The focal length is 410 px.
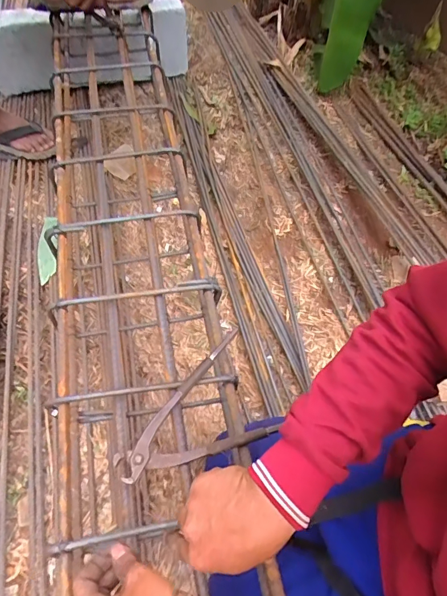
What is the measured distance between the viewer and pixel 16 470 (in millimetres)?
738

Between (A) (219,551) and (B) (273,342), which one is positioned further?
(B) (273,342)

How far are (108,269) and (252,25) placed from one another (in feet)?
2.666

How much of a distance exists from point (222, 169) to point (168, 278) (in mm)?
353

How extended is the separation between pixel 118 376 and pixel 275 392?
0.327 m

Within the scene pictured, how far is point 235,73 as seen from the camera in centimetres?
117.2

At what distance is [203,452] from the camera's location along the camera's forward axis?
467mm

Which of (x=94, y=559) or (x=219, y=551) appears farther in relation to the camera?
(x=94, y=559)

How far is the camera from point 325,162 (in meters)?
1.057

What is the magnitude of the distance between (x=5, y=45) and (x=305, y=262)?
3.058 ft

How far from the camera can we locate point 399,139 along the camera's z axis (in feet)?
3.642

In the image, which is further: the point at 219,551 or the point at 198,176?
the point at 198,176

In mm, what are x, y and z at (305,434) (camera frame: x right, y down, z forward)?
(71, 119, 360)

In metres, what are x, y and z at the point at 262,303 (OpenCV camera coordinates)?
(0.088, 0.012, 0.935)

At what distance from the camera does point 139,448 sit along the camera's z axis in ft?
1.490

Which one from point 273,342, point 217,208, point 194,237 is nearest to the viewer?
point 194,237

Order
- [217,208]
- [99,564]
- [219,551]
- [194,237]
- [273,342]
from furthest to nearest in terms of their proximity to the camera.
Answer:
[217,208] > [273,342] > [194,237] > [99,564] > [219,551]

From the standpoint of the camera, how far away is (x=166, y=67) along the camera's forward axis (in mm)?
1202

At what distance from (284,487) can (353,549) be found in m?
0.208

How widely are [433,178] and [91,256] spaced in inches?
34.80

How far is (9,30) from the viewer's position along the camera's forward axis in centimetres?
101.2

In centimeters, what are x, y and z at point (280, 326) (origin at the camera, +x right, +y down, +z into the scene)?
(12.6, 6.3, 91.7)

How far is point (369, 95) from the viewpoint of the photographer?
112.7cm
